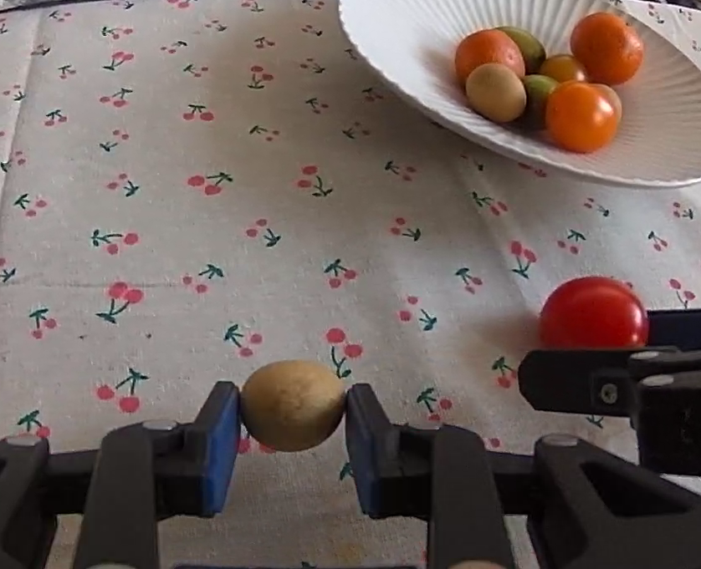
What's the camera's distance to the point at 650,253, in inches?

roughly 10.2 in

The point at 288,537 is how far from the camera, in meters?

roughly 0.163 m

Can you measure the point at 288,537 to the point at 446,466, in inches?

roughly 3.5 in

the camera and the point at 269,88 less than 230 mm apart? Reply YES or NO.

NO

